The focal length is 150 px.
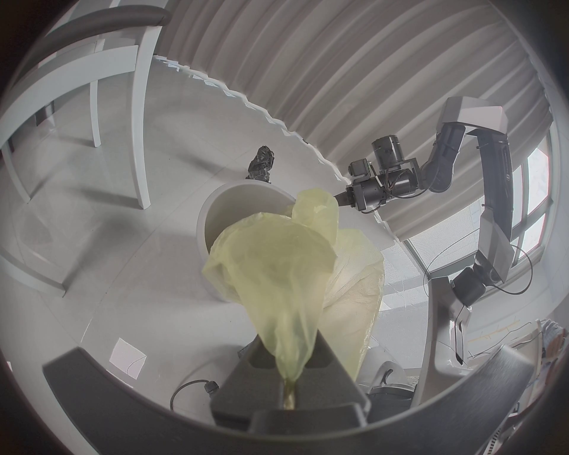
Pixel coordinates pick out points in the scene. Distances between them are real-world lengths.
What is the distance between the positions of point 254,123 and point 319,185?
60.7 cm

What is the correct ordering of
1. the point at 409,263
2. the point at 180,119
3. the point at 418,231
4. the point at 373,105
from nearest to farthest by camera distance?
the point at 180,119 → the point at 373,105 → the point at 418,231 → the point at 409,263

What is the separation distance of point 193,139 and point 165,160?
0.182 metres

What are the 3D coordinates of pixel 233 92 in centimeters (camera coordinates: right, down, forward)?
(-42.6, -112.1, 97.6)

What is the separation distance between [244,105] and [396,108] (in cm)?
113.4

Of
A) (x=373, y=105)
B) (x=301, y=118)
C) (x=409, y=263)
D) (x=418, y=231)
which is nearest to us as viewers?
(x=373, y=105)

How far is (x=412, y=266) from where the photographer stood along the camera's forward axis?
165.0cm

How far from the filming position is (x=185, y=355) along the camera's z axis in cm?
25.3

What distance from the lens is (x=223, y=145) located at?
2.124ft

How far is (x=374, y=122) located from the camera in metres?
0.886

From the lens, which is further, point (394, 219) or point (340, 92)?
point (394, 219)

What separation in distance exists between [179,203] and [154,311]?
12.40 inches

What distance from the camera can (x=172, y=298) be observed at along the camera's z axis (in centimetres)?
30.2

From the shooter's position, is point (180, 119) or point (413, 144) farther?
point (413, 144)

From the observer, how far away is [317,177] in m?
1.011

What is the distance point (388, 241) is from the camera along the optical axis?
52.65 inches

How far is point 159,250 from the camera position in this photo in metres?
0.333

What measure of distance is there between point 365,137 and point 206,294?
136.5 cm

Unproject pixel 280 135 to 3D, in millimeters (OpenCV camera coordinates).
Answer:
(-28, -681, 1030)

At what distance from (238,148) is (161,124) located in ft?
1.288

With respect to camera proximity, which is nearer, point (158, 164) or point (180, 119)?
point (158, 164)

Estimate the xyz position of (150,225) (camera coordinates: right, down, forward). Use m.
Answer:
(-0.370, -0.006, 0.340)

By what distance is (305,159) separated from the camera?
41.40 inches
